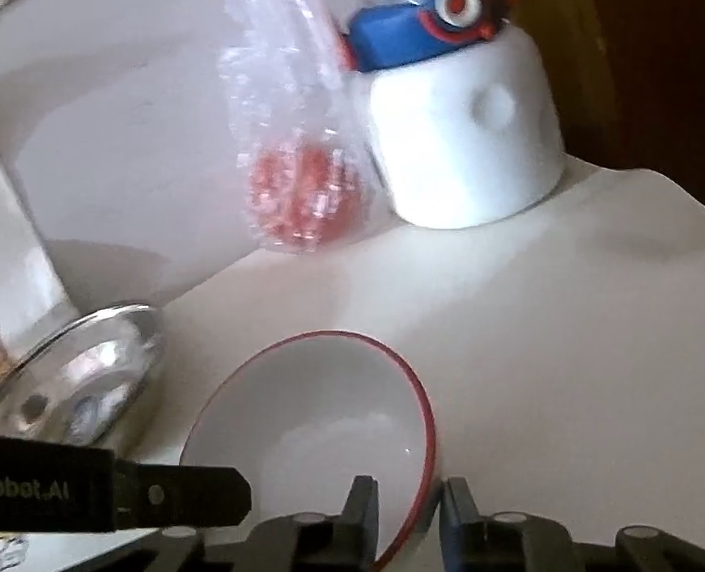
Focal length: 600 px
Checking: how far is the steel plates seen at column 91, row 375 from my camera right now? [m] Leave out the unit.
0.330
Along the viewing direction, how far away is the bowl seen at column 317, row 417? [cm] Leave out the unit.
18.3
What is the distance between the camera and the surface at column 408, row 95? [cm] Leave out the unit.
29.8
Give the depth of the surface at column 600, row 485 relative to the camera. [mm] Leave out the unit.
157
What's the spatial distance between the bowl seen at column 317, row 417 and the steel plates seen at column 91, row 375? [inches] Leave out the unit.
8.1
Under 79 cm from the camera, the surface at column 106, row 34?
Yes
